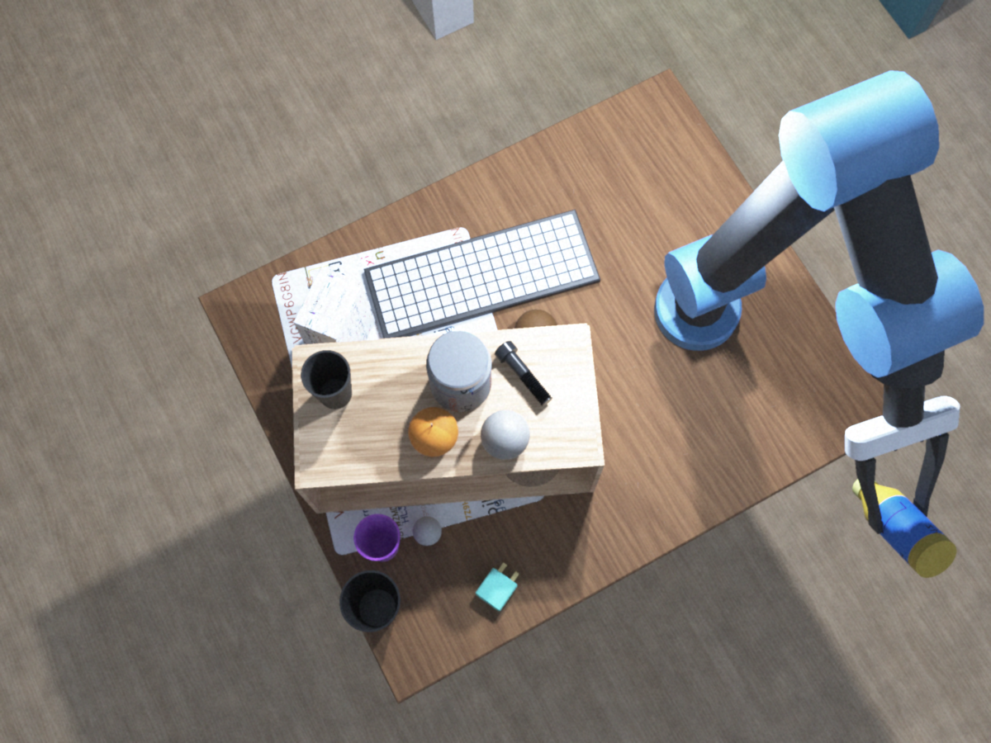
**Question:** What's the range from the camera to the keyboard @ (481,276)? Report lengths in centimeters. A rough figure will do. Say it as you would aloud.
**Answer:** one hundred seventy-six centimetres

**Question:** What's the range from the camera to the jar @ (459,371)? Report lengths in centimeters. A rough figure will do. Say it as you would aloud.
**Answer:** one hundred forty-two centimetres

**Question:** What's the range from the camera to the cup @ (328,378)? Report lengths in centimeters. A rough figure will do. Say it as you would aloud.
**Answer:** one hundred fifty-two centimetres

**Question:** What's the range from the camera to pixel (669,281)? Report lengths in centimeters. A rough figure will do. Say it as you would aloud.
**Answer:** one hundred sixty-four centimetres

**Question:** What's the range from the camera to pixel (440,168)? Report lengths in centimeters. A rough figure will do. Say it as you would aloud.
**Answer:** two hundred eighty-seven centimetres

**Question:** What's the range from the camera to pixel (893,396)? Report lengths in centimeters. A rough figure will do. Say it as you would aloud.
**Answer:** one hundred twenty-two centimetres

